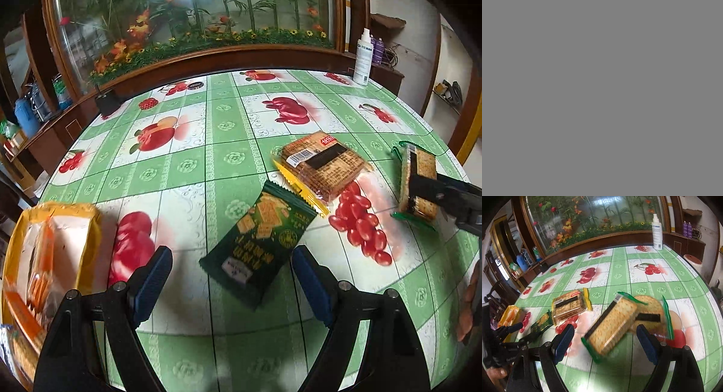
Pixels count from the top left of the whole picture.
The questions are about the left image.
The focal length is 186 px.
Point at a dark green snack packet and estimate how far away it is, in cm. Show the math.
Position in the image: (259, 238)
Edge pixels: (237, 221), (285, 262)
Size in the image = √((285 - 237)² + (262 - 221)²) = 63 px
True size ≈ 4.7 cm
Depth = focal length × true size / size in the image = 186 × 4.7 / 63 = 13.9 cm
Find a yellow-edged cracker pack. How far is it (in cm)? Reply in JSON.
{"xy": [319, 166], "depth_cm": 15.0}
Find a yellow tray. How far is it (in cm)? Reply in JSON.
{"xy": [90, 217], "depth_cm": 12.9}
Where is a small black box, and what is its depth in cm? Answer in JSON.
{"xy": [107, 101], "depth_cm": 33.5}
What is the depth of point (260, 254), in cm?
12.4
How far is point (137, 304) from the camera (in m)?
0.063
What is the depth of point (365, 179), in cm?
16.1
